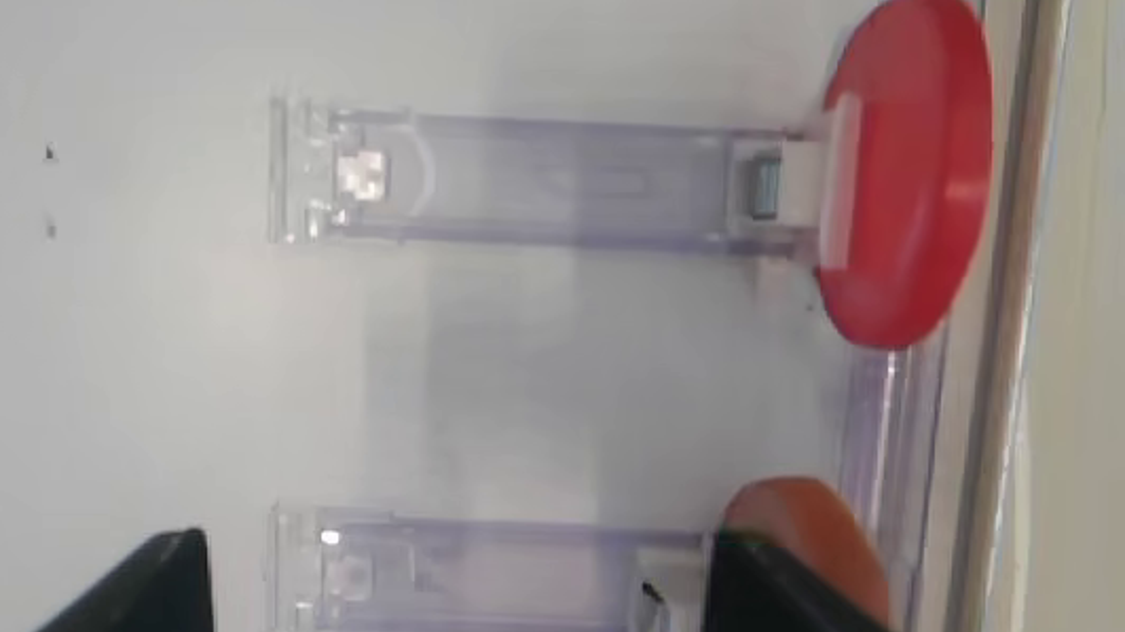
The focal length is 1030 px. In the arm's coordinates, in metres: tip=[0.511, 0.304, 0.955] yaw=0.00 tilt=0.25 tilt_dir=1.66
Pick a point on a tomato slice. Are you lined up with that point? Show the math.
Tomato slice: at (910, 168)
Where the gripper would land: (462, 354)
Offset right in the picture ≈ 0.097 m
Offset up in the picture ≈ 0.050 m
Picture right, in the arm's axes = (cos(yaw), sin(yaw)) = (cos(0.00), sin(0.00)) = (1.000, 0.000)
Picture up, in the arm's axes = (-sin(yaw), cos(yaw)) = (0.000, 1.000)
Move = offset right × picture right + offset up × picture up = 0.097 × (1.000, 0.000) + 0.050 × (0.000, 1.000) = (0.097, 0.050) m
Goal = tip + move = (0.511, 0.304) + (0.097, 0.050) = (0.608, 0.354) m
Length of the move = √(0.097² + 0.050²) = 0.109 m
Lined up (within 0.02 m)? 0.109 ≥ 0.02, so no
